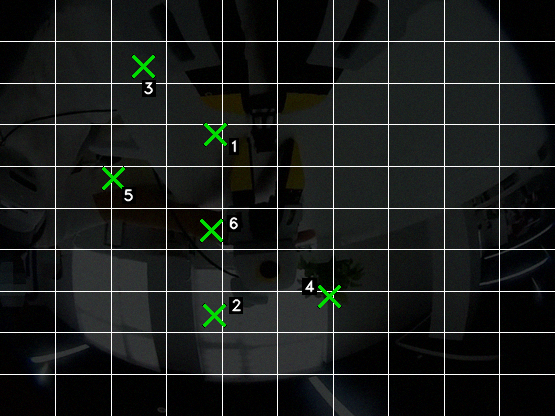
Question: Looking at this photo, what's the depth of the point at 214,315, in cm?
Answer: 181.6 cm

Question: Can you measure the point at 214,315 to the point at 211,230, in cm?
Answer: 213.4 cm

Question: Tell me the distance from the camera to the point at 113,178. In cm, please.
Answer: 145.4 cm

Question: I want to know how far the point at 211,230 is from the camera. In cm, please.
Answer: 27.8 cm

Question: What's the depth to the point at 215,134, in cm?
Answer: 13.6 cm

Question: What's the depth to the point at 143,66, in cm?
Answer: 6.5 cm

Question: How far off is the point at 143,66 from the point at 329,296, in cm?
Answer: 104.8 cm

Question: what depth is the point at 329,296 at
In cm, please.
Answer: 83.6 cm

